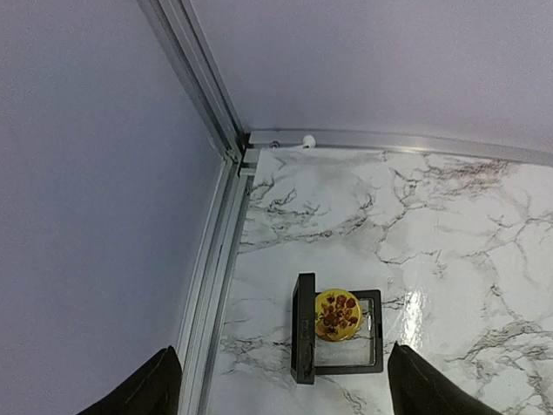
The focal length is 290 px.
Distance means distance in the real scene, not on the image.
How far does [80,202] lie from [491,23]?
351 mm

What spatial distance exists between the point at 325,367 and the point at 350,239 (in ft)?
0.385

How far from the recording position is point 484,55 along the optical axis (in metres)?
0.198

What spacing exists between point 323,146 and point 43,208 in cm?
27.7

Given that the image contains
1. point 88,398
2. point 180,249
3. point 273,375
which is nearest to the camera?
point 88,398

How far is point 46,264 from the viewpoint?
0.142m

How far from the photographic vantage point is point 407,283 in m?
0.235

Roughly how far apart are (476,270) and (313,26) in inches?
10.47

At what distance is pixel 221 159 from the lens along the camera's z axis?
374 millimetres

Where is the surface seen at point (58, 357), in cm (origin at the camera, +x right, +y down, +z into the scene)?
(-14.6, 9.9, 14.1)

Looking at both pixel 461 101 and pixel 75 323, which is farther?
pixel 461 101

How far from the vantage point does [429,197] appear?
26.7cm

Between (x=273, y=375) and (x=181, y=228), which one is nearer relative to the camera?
(x=273, y=375)

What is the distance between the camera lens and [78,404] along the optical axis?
0.482ft

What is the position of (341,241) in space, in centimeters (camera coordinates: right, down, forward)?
(6.0, 3.2, 26.6)

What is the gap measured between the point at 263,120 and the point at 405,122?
0.170 meters

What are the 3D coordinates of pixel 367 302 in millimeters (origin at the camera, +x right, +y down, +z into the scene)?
(78, 80, 234)

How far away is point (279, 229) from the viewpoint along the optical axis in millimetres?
285

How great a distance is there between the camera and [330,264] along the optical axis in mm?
259

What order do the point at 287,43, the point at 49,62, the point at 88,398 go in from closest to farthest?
the point at 49,62, the point at 88,398, the point at 287,43

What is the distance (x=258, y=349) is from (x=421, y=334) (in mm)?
142

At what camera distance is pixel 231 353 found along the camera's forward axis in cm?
23.8

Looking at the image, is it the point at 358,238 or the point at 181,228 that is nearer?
the point at 358,238
